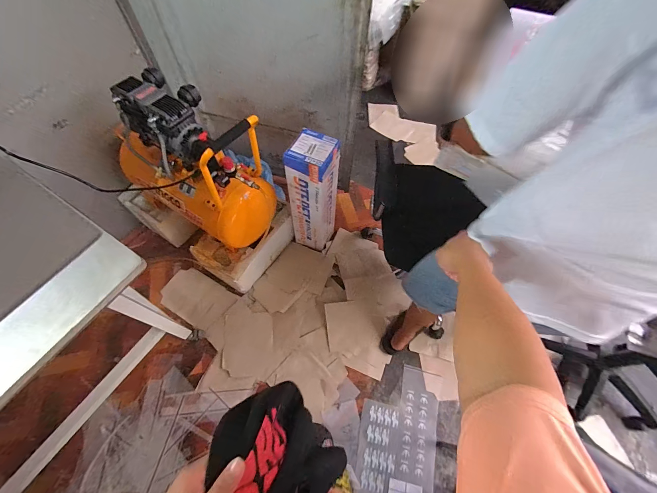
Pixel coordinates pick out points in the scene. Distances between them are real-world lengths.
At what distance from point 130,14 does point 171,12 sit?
0.591 ft

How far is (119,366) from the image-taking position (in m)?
1.072

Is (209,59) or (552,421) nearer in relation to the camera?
(552,421)

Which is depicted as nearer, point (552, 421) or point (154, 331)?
point (552, 421)

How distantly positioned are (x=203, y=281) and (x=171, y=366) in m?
0.432

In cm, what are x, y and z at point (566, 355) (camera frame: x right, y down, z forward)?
(109.9, 50.4, 132.0)

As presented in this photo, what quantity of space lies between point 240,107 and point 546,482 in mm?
1558

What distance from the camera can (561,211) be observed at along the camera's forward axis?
47.2cm

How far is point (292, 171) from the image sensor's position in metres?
1.081

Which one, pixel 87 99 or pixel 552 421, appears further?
pixel 87 99

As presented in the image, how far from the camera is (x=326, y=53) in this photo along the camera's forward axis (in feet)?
3.564

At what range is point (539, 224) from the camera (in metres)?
0.505

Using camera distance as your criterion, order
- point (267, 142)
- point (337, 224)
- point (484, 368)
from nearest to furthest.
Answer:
point (484, 368)
point (267, 142)
point (337, 224)

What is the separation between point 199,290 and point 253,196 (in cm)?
70.5

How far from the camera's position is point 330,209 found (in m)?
1.367

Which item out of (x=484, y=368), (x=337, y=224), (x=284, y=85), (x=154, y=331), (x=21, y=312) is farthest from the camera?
(x=337, y=224)

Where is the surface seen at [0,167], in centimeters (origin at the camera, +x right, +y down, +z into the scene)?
(-87.5, -21.1, 76.2)

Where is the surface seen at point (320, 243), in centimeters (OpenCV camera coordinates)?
(-4.4, -1.8, 152.8)

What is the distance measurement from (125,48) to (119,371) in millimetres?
1294

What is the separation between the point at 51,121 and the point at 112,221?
1.736ft

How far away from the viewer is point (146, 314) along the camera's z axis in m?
1.103

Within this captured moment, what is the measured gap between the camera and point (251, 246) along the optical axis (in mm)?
1267

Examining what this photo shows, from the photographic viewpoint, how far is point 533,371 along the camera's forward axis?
259 mm
